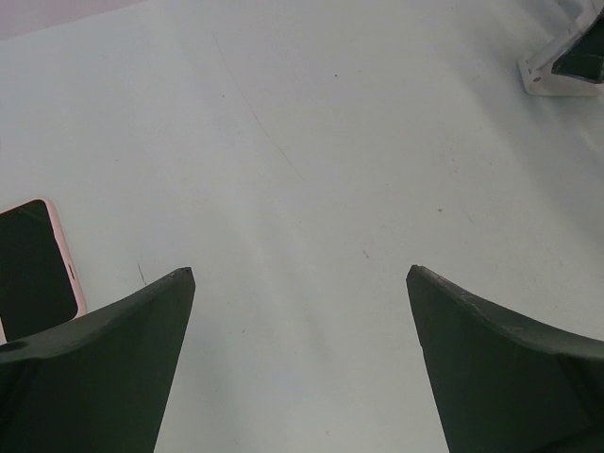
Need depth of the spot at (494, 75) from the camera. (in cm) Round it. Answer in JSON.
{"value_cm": 50}

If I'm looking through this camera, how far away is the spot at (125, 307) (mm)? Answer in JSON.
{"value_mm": 103}

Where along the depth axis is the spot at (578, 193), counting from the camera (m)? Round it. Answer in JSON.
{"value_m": 0.44}

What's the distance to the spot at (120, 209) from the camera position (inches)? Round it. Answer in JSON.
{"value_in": 16}

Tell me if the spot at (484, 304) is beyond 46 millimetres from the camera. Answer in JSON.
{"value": true}

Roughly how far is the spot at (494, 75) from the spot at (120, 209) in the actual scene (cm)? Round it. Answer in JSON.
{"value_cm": 51}

